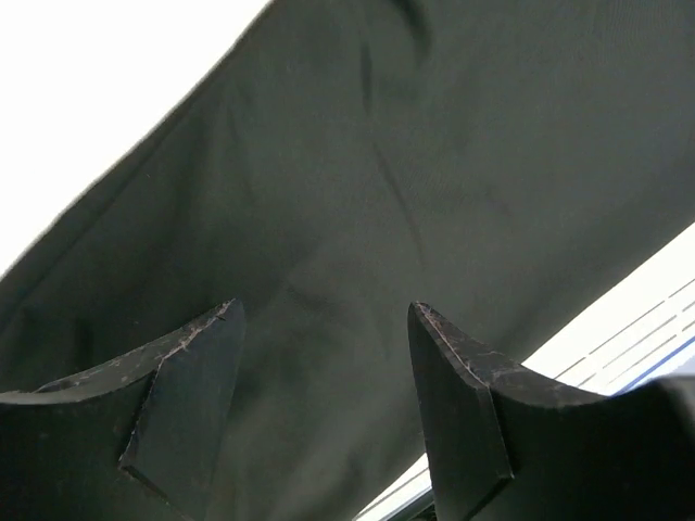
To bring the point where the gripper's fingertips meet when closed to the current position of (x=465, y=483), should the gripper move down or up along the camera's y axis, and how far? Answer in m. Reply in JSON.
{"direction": "down", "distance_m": 0.025}

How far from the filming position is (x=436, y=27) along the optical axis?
0.176 m

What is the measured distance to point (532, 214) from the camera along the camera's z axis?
9.14 inches

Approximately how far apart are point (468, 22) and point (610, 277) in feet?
0.593

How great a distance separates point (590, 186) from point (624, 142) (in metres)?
0.031

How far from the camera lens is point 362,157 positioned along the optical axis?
18.7 cm

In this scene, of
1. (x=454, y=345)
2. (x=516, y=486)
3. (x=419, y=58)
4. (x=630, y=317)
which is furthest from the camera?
(x=630, y=317)

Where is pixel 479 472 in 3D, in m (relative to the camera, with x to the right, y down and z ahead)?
(0.024, 0.036, 0.073)

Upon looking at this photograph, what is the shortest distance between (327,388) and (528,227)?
14.0cm

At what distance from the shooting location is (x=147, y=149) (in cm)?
15.6

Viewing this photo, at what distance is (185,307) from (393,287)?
10.1 centimetres

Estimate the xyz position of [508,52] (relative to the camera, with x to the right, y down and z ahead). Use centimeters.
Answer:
(7.7, -9.6, 19.1)

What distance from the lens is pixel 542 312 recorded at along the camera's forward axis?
0.840 feet

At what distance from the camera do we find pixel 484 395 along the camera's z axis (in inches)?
2.81

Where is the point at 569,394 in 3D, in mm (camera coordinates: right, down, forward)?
(38, 21, 70)

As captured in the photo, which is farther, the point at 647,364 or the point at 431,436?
the point at 647,364

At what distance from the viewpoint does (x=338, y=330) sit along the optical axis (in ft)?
0.704

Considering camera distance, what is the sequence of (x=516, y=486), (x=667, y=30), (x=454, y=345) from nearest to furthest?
(x=516, y=486) → (x=454, y=345) → (x=667, y=30)

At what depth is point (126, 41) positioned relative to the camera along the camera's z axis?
0.459 feet

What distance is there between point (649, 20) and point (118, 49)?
0.247m

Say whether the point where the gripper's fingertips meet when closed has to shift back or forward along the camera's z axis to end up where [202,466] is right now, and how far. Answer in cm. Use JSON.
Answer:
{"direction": "back", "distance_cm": 4.0}

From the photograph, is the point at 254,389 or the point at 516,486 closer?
the point at 516,486

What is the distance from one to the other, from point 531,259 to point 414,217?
85mm

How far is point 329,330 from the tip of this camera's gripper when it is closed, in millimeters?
65

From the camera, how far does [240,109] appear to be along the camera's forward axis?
162 millimetres

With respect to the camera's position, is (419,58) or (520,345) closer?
(419,58)

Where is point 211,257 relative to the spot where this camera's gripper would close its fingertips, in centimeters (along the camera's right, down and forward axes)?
(-4.8, -2.0, 2.7)
